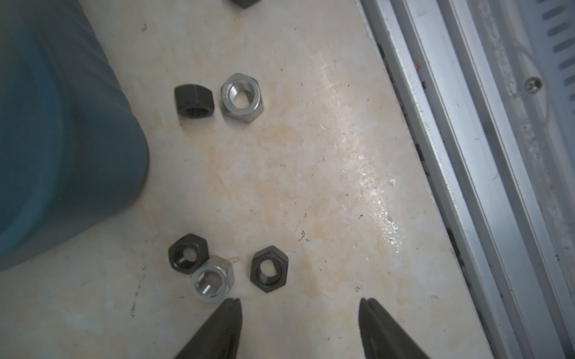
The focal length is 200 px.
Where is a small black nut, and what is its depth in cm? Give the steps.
Pixel: (194, 97)
Edges: (192, 84), (196, 117)
Span in the image = √((196 − 192)² + (117 − 84)²) = 33 px
Actual span ≈ 2.1 cm
Depth = focal length × actual span ÷ span in the image = 200 × 2.1 ÷ 33 = 12.7 cm
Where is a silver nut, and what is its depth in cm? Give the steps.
Pixel: (240, 83)
Edges: (222, 102), (260, 94)
Span in the image = √((260 − 222)² + (102 − 94)²) = 39 px
Actual span ≈ 2.4 cm
Depth = focal length × actual span ÷ span in the image = 200 × 2.4 ÷ 39 = 12.3 cm
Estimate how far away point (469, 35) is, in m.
0.139
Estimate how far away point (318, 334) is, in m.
0.141
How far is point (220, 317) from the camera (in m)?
0.077
